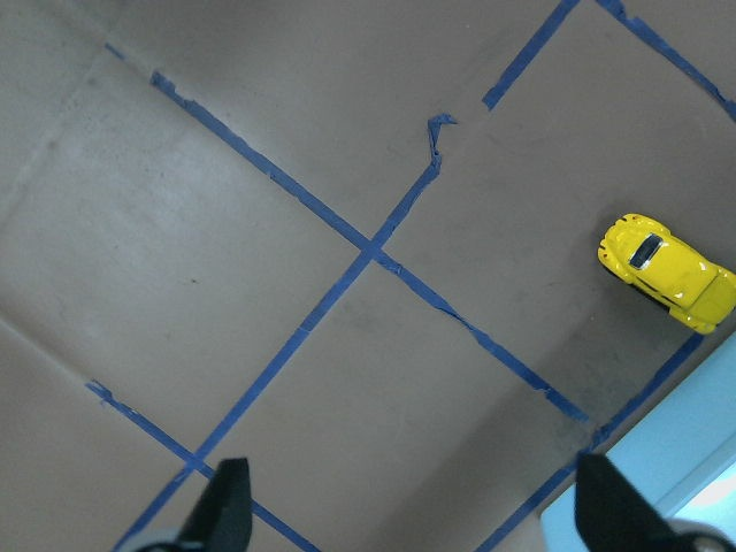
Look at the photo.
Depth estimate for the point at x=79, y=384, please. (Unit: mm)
455 mm
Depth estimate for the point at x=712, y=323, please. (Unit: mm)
387 mm
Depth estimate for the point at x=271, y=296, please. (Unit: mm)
426 mm
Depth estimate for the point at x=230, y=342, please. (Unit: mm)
436 mm
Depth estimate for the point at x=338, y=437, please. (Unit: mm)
446 mm
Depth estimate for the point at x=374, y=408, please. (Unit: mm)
438 mm
